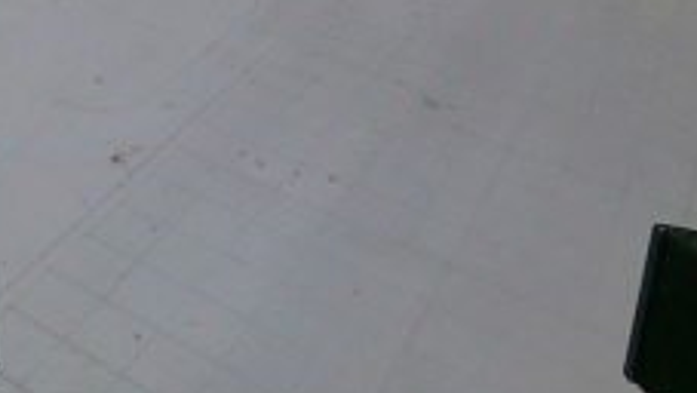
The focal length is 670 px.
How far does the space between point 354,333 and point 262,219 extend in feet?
0.194

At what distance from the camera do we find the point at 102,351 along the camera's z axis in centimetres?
20.1

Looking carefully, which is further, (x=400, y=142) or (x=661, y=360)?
(x=400, y=142)

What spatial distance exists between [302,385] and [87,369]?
67 mm

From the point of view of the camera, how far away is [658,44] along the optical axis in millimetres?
394

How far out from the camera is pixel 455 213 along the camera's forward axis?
27.2 centimetres

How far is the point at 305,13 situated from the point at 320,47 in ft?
0.118

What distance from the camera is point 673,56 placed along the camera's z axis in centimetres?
38.6

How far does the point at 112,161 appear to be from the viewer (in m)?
0.265

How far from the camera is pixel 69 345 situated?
0.200m

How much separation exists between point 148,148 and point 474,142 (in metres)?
0.142

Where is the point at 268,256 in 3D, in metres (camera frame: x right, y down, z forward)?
(-0.030, 0.022, 0.241)

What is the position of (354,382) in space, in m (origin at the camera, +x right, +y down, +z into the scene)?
(0.001, 0.058, 0.209)

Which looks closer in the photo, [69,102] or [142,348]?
[142,348]

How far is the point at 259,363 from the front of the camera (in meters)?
0.208

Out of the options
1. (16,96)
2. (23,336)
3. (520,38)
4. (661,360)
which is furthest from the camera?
(520,38)

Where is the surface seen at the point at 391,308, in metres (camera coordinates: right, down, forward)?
(0.014, 0.038, 0.232)

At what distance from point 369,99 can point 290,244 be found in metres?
0.102

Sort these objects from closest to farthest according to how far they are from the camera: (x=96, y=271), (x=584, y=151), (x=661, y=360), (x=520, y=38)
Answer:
1. (x=661, y=360)
2. (x=96, y=271)
3. (x=584, y=151)
4. (x=520, y=38)

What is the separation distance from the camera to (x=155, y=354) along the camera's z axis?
0.204m

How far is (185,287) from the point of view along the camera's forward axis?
0.739 feet

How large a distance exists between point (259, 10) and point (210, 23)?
0.100 feet
